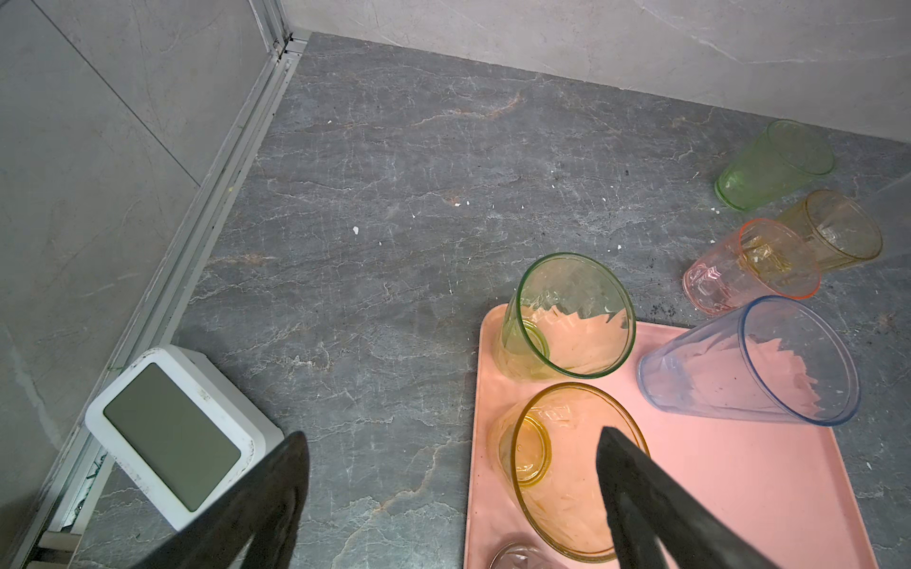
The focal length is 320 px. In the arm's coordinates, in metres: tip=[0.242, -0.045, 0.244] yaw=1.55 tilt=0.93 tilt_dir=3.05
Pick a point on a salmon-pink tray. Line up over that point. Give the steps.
Salmon-pink tray: at (766, 475)
Going straight down, the gripper lands at: (429, 443)
Gap right in the image ≈ 0.339 m
Gap up in the image ≈ -0.031 m
Image right, in the arm's axes = (cos(yaw), sin(yaw)) = (cos(1.55), sin(1.55)) = (0.021, 1.000)
Image up, in the arm's axes = (-sin(yaw), cos(yaw)) = (-1.000, 0.021)
Move = gap right * image right + gap up * image up = 0.339 * (0.021, 1.000) + (-0.031) * (-1.000, 0.021) = (0.038, 0.338) m
Goal = tip + move = (0.242, -0.045) + (0.038, 0.338) = (0.280, 0.293) m
Length of the move = sqrt(0.038^2 + 0.338^2) = 0.340 m
Lined up before the move (within 0.02 m)? 0.340 >= 0.02, so no
